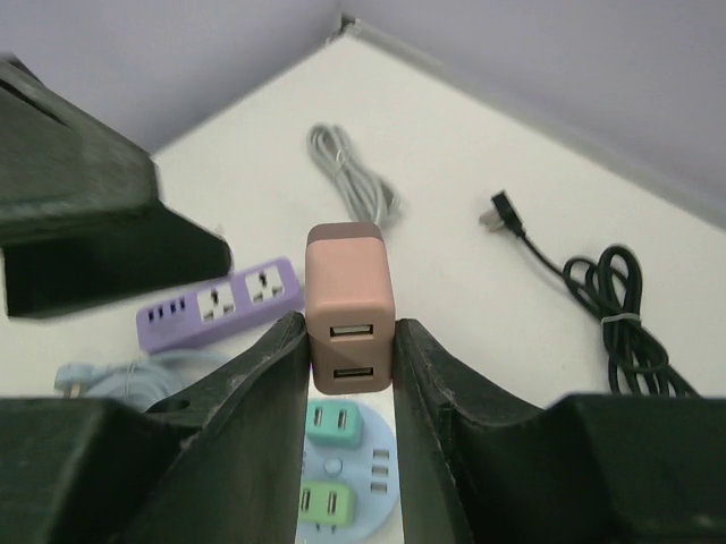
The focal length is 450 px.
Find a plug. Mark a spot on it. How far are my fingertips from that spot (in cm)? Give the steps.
Where the fingertips would meet: pixel (352, 324), depth ≈ 14.9 cm
Plug: pixel (349, 297), depth ≈ 12.9 cm
Forward = object depth - fingertip depth = 12.9 - 14.9 = -2.0 cm
Right of the fingertips ≈ 0.0 cm
Down from the fingertips ≈ -1.0 cm
Straight-line distance = √(forward² + right² + down²) = √((-2.0)² + 0.0² + (-1.0)²) = 2.2 cm
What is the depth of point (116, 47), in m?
0.526
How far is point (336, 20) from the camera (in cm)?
74.8
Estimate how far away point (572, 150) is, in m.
0.538
